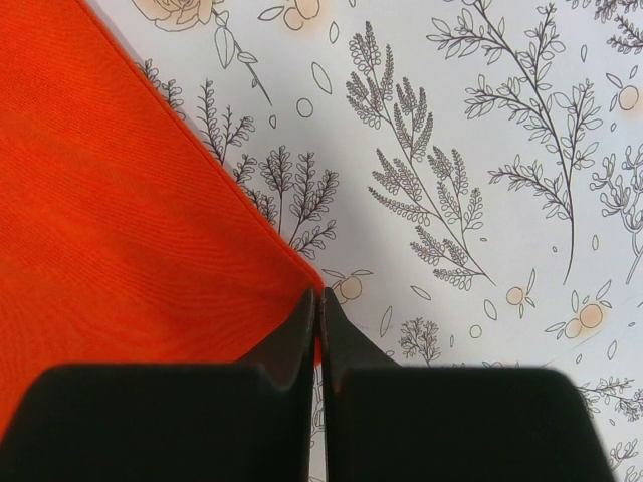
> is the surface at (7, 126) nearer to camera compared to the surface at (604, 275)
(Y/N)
Y
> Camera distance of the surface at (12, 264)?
5.2 inches
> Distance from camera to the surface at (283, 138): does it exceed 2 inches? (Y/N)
Y
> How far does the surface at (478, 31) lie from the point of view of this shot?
5.4 inches
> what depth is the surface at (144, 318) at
5.7 inches
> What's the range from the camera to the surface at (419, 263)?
6.2 inches
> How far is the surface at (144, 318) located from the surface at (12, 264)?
1.8 inches
